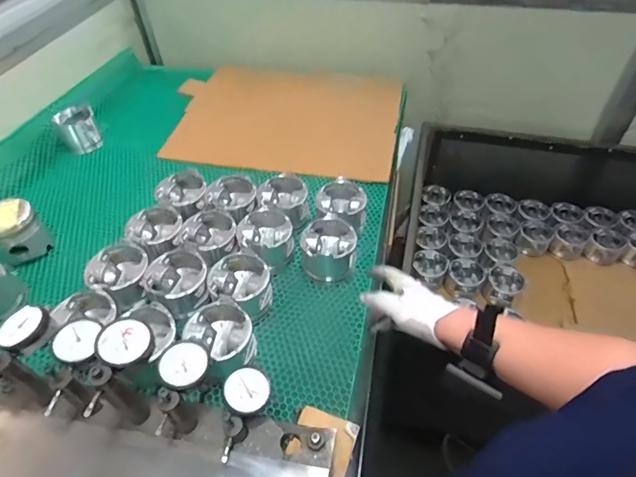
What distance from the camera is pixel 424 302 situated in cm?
52.9

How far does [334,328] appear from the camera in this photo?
734 mm

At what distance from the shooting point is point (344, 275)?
807mm

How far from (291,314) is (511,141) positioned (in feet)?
3.940

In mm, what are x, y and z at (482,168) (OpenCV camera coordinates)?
(664, -280, 1678)

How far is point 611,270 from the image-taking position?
57.77 inches

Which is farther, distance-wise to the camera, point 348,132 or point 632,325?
point 632,325

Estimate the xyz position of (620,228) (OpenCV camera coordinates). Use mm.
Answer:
(1111, -35, 1509)

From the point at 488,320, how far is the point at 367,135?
92.2 centimetres

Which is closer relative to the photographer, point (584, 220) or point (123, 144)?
point (123, 144)

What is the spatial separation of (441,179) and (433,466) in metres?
1.105

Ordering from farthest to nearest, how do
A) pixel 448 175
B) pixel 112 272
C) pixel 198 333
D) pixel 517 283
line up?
pixel 448 175, pixel 517 283, pixel 112 272, pixel 198 333

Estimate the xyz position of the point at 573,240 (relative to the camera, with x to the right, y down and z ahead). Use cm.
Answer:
(91.0, 0.7, 146.4)

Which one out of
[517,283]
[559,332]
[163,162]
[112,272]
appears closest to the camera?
[559,332]

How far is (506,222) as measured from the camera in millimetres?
1522

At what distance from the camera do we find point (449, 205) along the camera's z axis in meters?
1.588

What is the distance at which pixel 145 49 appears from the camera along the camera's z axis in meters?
1.618

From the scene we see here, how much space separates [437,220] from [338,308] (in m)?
0.902

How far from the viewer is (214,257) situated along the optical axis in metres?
0.791

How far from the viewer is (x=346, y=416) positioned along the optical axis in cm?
61.3

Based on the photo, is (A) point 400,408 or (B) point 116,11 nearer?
(A) point 400,408

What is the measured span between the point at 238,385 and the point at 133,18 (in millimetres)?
1535

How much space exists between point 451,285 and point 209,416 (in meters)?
0.951
